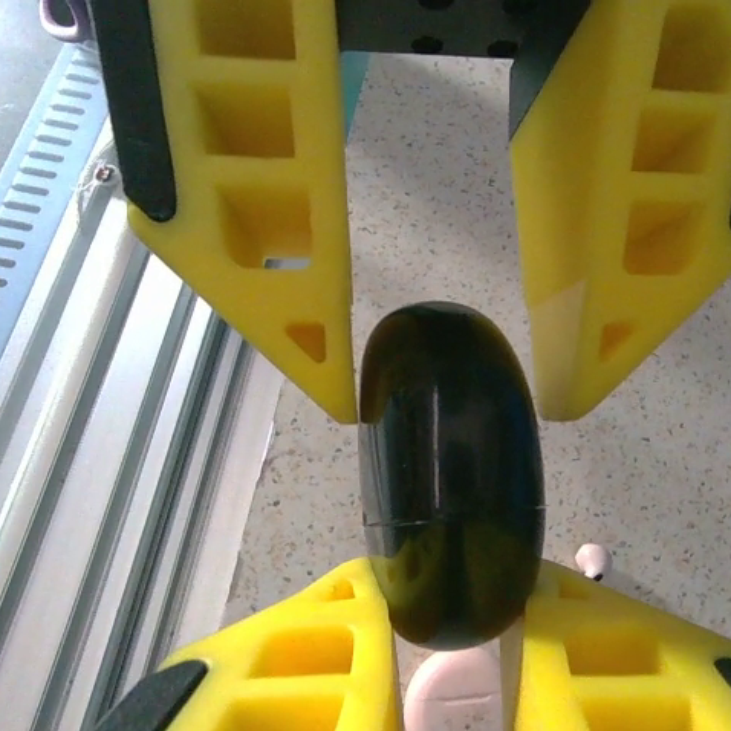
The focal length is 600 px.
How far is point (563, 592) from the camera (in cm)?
8.0
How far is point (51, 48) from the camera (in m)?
0.35
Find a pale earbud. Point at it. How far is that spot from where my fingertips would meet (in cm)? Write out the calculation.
Where the fingertips would meet: pixel (456, 595), depth ≈ 9.3 cm
Pale earbud: pixel (592, 558), depth ≈ 27.4 cm
Forward = object depth − fingertip depth = 27.4 − 9.3 = 18.1 cm
Right of the fingertips ≈ 6.5 cm
Down from the fingertips ≈ 5.1 cm
Distance = √(forward² + right² + down²) = √(18.1² + 6.5² + 5.1²) = 19.9 cm
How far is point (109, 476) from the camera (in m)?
0.27
